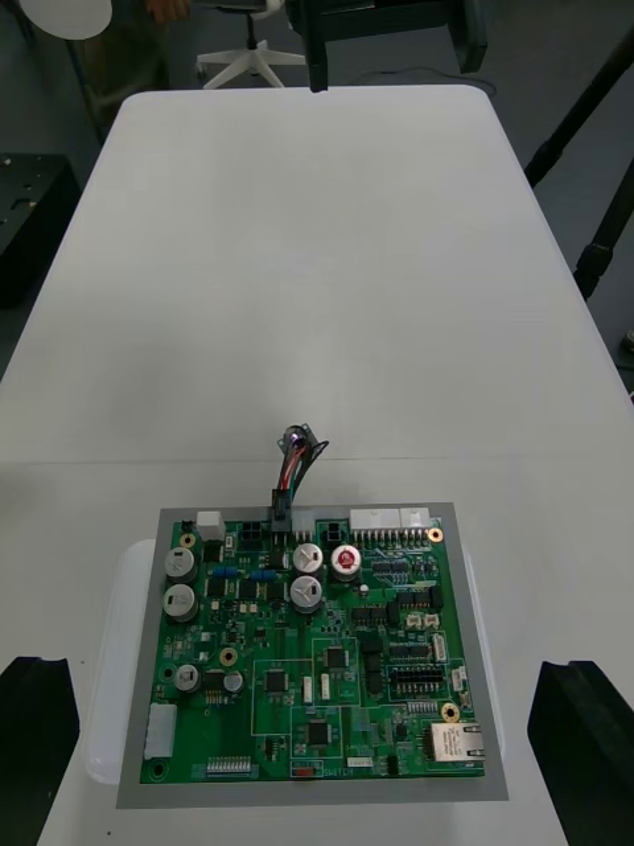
For a two-finger grasp, how wide is the board near [373, 674]? (Unit: metres) A rough figure will do. Format: JSON
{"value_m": 0.17}
